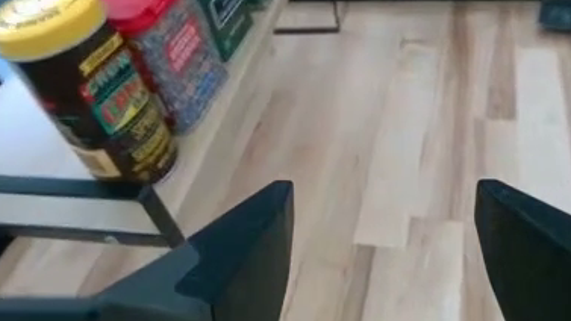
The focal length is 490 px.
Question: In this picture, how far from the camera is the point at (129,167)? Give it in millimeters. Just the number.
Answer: 276

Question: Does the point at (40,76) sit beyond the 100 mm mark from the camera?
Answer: yes

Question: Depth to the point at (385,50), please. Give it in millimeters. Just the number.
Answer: 575

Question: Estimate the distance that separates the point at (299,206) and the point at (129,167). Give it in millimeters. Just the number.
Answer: 200

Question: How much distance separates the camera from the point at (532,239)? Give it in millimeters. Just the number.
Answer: 78

